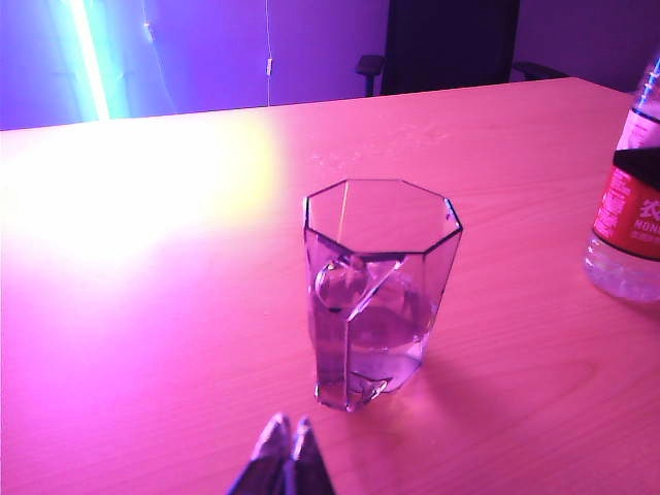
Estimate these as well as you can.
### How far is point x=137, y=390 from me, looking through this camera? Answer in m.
The depth is 0.266 m.

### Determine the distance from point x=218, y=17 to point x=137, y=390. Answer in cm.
About 164.9 cm apart.

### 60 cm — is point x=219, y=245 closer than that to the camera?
yes

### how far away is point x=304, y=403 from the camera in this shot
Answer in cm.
Roughly 26.1 cm.

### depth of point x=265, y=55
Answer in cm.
Roughly 174.3 cm from the viewpoint.

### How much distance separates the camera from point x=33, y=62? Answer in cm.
Looks like 147.4 cm.

